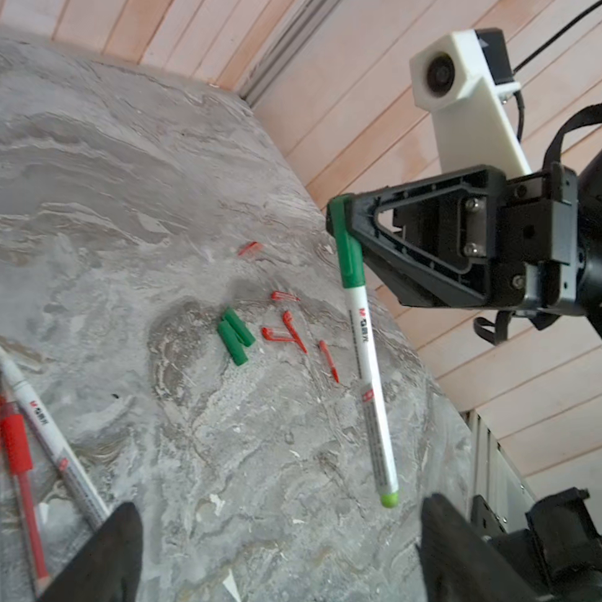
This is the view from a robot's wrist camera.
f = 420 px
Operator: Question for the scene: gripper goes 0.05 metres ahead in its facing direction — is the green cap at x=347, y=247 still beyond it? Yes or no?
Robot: Yes.
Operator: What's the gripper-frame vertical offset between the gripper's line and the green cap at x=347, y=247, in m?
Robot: up: 0.017
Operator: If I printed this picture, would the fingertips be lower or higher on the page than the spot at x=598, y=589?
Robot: Higher.
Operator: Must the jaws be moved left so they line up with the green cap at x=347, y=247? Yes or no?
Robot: No.
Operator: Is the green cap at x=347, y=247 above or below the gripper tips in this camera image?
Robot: Above.
